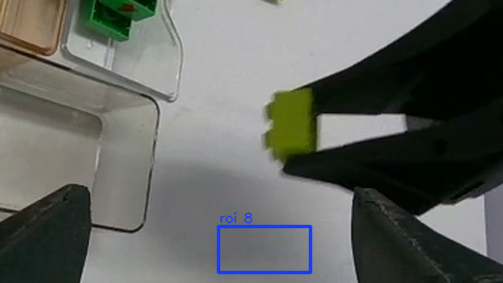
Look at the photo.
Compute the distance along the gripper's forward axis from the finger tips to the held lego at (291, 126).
~4.1 inches
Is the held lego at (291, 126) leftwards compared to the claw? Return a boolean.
false
